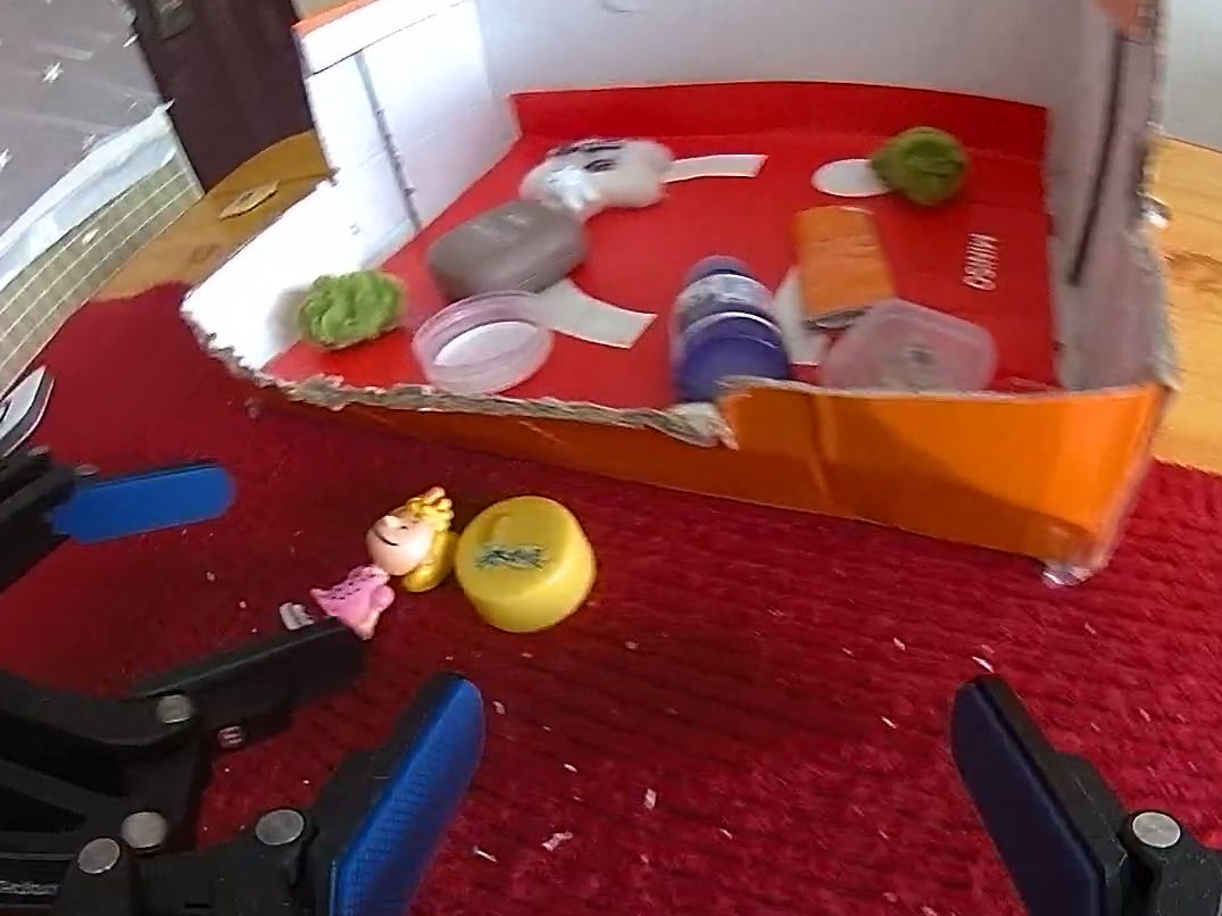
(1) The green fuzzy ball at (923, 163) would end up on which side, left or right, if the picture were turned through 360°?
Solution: Right.
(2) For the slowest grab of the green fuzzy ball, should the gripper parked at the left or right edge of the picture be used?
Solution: Left.
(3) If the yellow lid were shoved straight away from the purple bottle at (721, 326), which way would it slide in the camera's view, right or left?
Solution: Left.
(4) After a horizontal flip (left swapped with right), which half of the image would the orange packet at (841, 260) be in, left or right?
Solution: Left.
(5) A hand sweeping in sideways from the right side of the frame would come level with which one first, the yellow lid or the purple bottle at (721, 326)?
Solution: The purple bottle.
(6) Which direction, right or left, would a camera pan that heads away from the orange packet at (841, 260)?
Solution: Left.
